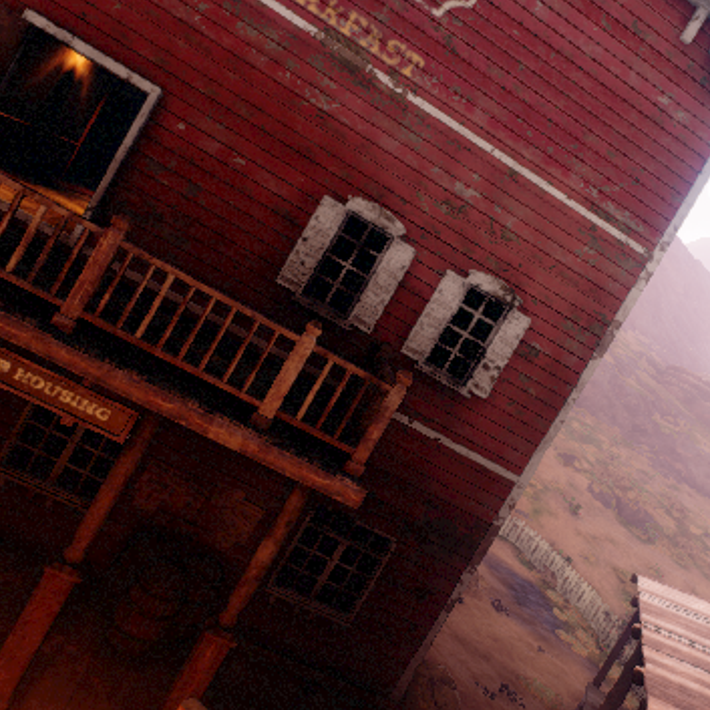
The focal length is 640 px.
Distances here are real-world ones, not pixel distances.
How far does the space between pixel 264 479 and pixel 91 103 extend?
30.7ft

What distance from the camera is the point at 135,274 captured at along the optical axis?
9062 millimetres

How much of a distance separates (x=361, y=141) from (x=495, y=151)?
1912 millimetres

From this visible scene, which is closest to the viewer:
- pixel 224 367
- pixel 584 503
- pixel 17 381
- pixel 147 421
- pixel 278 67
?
pixel 17 381

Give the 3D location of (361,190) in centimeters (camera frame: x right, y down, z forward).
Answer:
(14, -230, 897)

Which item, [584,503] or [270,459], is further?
[584,503]

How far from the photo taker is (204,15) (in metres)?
8.55

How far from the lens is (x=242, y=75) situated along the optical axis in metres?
8.69

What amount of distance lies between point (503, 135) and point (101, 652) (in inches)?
335

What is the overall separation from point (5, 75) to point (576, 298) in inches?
317

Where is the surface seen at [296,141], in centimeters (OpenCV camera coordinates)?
(-73, -290, 885)

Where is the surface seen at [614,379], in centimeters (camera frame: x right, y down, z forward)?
(2051, 187, 4816)

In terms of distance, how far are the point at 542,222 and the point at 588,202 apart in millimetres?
777

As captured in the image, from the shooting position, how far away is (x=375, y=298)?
30.1 ft

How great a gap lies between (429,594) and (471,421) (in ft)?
9.23

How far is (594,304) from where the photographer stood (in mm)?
9350

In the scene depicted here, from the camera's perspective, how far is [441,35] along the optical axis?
8.67m

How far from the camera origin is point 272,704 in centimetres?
1034

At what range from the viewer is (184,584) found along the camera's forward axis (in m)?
8.79

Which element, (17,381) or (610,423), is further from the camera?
(610,423)

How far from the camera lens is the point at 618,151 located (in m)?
9.01

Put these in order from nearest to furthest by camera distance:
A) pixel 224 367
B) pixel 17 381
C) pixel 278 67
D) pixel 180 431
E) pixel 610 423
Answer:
1. pixel 17 381
2. pixel 224 367
3. pixel 278 67
4. pixel 180 431
5. pixel 610 423
